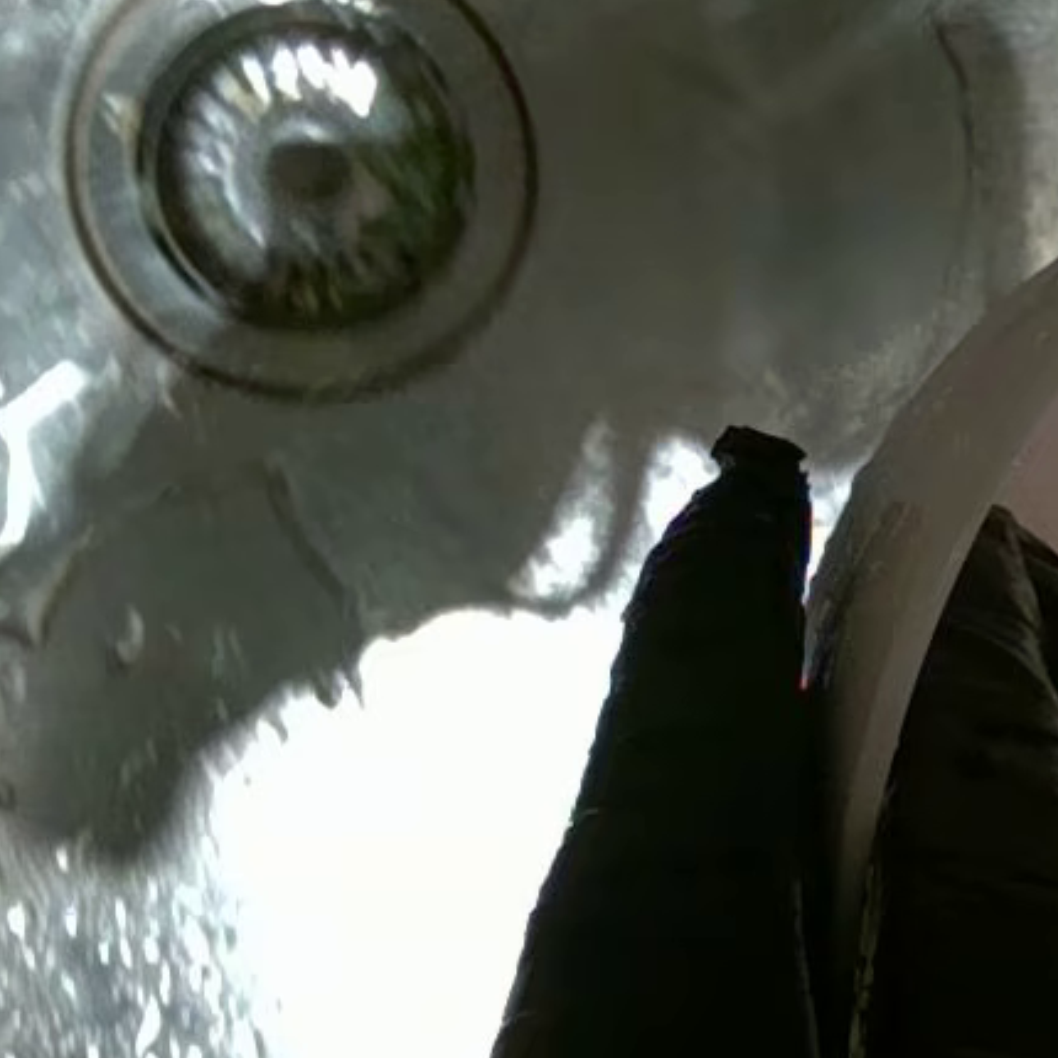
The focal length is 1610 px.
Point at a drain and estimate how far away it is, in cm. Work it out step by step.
Position in the image: (301, 180)
Endpoints: (70, 167), (530, 167)
Size in the image = 530 - 70 = 460 px
True size: about 11.8 cm
Distance from the camera = focal length * true size / size in the image = 1610 * 11.8 / 460 = 41.3 cm
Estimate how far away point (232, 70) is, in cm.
41.0
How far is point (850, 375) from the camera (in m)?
0.45
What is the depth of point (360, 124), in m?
0.42
